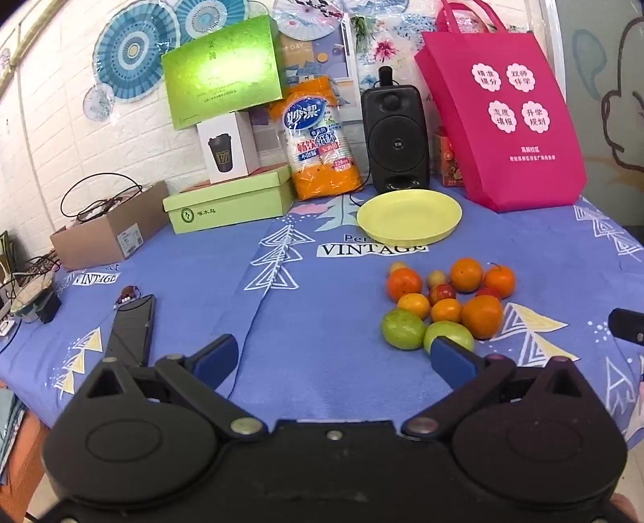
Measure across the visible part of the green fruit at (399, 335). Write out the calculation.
Physical span ~ 4.1 cm
Edge pixels: (394, 347), (411, 313)
Apparent span = sqrt((411 - 394)**2 + (347 - 313)**2) = 38 px
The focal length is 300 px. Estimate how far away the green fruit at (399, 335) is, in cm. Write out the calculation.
Distance = focal length * physical span / apparent span = 300 * 4.1 / 38 = 32.4 cm
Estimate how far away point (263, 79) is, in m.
0.622
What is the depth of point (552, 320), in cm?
30.1
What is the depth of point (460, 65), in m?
0.536
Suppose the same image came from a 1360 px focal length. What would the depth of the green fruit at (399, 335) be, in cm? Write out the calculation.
Distance = focal length * physical span / apparent span = 1360 * 4.1 / 38 = 146.7 cm
